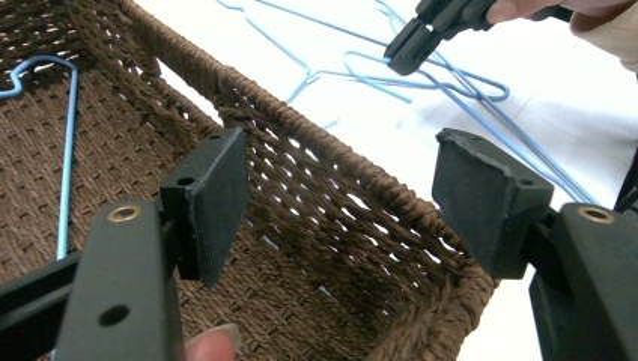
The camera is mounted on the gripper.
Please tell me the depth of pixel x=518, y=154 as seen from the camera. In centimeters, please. 30.9 cm
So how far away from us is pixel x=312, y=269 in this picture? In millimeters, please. 215 mm
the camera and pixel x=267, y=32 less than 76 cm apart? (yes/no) Yes
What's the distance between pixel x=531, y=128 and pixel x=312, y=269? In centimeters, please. 27.6 cm
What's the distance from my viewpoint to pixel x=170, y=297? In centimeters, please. 5.6 cm
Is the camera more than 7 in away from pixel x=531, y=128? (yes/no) Yes
